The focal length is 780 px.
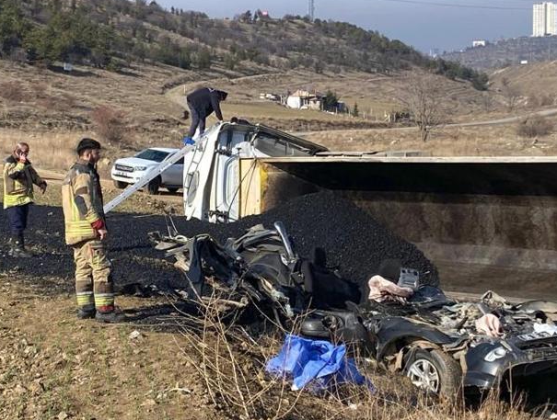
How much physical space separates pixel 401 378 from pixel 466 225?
483 cm

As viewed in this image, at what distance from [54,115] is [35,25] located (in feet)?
107

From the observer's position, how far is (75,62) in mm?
68831

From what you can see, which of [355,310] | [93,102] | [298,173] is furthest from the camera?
[93,102]

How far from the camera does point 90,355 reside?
6281 mm

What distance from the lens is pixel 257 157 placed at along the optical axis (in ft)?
41.5

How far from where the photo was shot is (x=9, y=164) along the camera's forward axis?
10049 millimetres

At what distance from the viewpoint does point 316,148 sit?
13823mm

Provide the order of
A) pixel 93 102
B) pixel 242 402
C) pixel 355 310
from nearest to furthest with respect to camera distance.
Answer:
1. pixel 242 402
2. pixel 355 310
3. pixel 93 102

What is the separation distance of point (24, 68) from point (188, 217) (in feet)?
172

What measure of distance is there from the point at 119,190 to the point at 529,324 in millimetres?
15588

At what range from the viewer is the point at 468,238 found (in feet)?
36.5

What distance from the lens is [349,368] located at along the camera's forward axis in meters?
6.33

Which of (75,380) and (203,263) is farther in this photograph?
(203,263)

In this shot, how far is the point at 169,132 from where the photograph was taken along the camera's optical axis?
45589 millimetres

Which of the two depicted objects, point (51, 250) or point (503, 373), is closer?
point (503, 373)

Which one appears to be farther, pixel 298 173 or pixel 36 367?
pixel 298 173

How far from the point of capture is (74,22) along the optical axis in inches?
2984

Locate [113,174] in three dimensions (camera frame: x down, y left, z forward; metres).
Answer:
(-1.02, 4.67, 22.19)

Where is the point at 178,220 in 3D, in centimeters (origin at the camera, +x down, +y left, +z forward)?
(17, 164, 1279)

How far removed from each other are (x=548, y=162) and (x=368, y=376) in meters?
3.68

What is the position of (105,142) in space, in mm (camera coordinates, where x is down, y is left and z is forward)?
(-3415, 8797, 39768)

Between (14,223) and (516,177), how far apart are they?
21.3 feet
